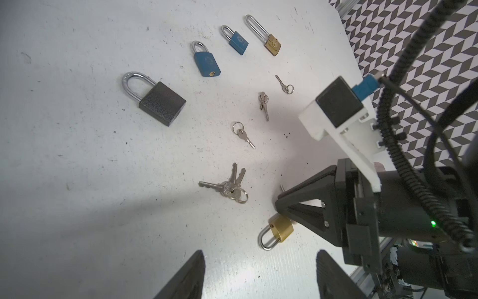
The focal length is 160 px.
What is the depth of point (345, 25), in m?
0.659
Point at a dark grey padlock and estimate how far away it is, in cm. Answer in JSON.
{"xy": [163, 104], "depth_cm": 15.9}
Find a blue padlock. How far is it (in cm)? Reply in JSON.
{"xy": [205, 59], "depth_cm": 20.3}
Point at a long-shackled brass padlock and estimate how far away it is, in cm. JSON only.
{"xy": [272, 45], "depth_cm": 29.4}
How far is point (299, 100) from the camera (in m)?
0.317
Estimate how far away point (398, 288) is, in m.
0.303
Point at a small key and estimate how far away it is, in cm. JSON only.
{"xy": [243, 135], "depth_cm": 21.5}
